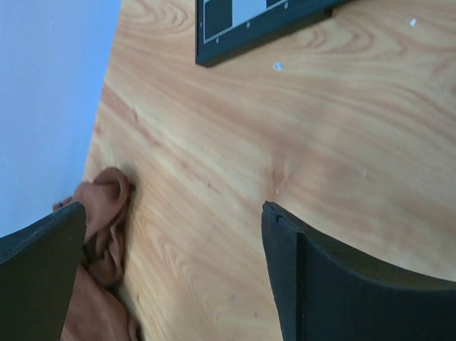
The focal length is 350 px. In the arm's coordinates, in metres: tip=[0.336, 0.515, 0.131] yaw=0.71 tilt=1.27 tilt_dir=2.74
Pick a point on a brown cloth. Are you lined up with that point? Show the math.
Brown cloth: pixel (100, 334)
Going straight down, the gripper lands at: (316, 214)
Gap right in the picture ≈ -0.245 m
Gap up in the picture ≈ -0.121 m
Picture right, in the arm's axes = (cos(yaw), sin(yaw)) = (cos(0.71), sin(0.71)) = (0.758, 0.652)
Picture up, in the arm's axes = (-sin(yaw), cos(yaw)) = (-0.652, 0.758)
Move = gap right × picture right + gap up × picture up = -0.245 × (0.758, 0.652) + (-0.121) × (-0.652, 0.758) = (-0.107, -0.251) m
Target = tip + move = (0.336, 0.515) + (-0.107, -0.251) = (0.229, 0.264) m
Distance to move = √((-0.107)² + (-0.251)²) = 0.273 m
Lined up (within 0.02 m)? 0.273 ≥ 0.02, so no
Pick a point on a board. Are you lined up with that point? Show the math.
Board: pixel (254, 5)
Going straight down, the gripper lands at: (316, 214)
Gap right in the picture ≈ -0.021 m
Gap up in the picture ≈ 0.140 m
Picture right, in the arm's axes = (cos(yaw), sin(yaw)) = (cos(0.71), sin(0.71)) = (0.758, 0.652)
Picture up, in the arm's axes = (-sin(yaw), cos(yaw)) = (-0.652, 0.758)
Move = gap right × picture right + gap up × picture up = -0.021 × (0.758, 0.652) + 0.140 × (-0.652, 0.758) = (-0.107, 0.092) m
Target = tip + move = (0.336, 0.515) + (-0.107, 0.092) = (0.229, 0.607) m
Distance to move = √((-0.107)² + 0.092²) = 0.141 m
Lined up (within 0.02 m)? 0.141 ≥ 0.02, so no
